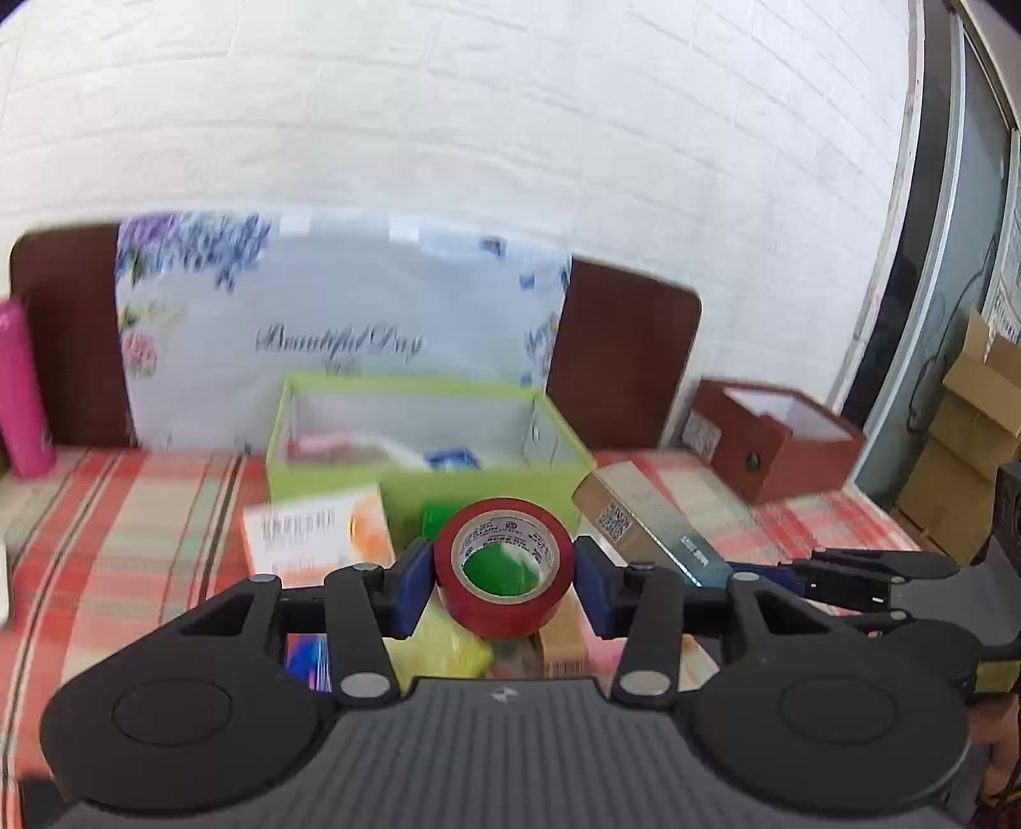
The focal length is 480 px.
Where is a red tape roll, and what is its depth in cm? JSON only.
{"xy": [515, 522], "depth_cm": 15.3}
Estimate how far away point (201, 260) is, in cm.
36.0
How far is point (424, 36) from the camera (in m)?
0.339
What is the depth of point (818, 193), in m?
0.573
